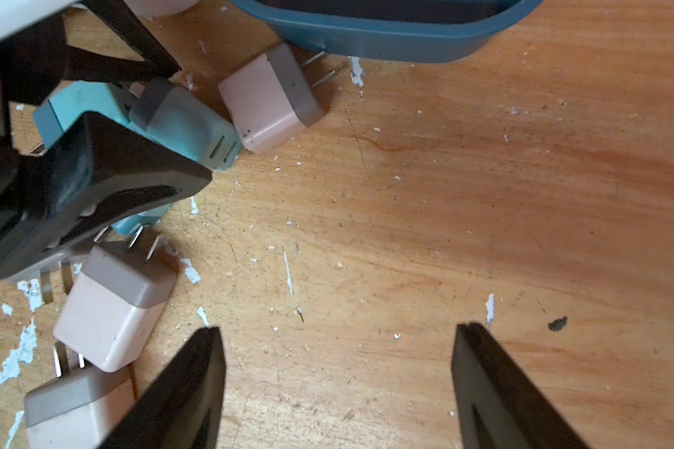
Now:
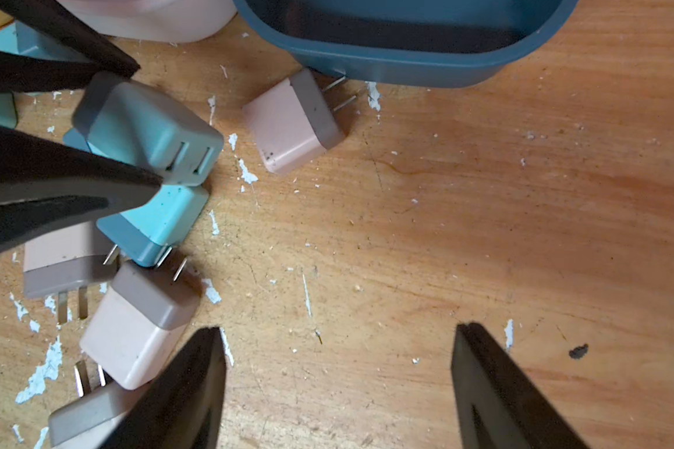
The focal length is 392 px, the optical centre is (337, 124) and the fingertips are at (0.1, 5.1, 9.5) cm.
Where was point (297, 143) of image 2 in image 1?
[276, 120]
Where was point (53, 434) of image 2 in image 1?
[28, 416]
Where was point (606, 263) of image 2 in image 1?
[586, 237]
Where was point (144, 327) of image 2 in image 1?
[121, 308]
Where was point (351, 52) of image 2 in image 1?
[332, 23]
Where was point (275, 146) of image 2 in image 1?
[252, 123]
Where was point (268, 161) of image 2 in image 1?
[245, 138]
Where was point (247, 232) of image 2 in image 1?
[227, 211]
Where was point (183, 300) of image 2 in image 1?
[158, 278]
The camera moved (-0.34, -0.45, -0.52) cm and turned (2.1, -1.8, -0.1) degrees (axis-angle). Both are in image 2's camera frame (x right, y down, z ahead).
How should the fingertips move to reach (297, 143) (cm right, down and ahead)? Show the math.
Same point in image 1: (276, 120)
Lens distortion: small, but non-square pixels can throw off triangulation
Depth by eye ≈ 20.9 cm
Right of the camera = (x − centre x) × depth ÷ focal length = (297 − 337) × 20.9 ÷ 392 = -2.1 cm
Down from the camera = (y − centre y) × depth ÷ focal length = (143 − 124) × 20.9 ÷ 392 = 1.0 cm
From the fingertips = (right, down, depth) − fingertips = (-2.1, 1.0, 20.9) − (0.1, 5.1, 9.5) = (-2.2, -4.1, 11.4) cm
If I closed now, would that point be between the fingertips? no
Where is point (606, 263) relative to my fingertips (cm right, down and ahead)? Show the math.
Same point in image 1: (586, 237)
Lens distortion: small
Without the rotation = (586, 237) rotated by (-2.1, 1.8, 0.1) degrees = (606, 256)
Disparity in y = 256 − 263 = -7 px, too small to triangulate
Depth by eye ≈ 19.7 cm
Right of the camera ≈ 13.6 cm
Down from the camera ≈ 6.6 cm
From the fingertips = (right, down, depth) − fingertips = (13.6, 6.6, 19.7) − (0.1, 5.1, 9.5) = (13.5, 1.5, 10.2) cm
If I closed now, would that point be between the fingertips? no
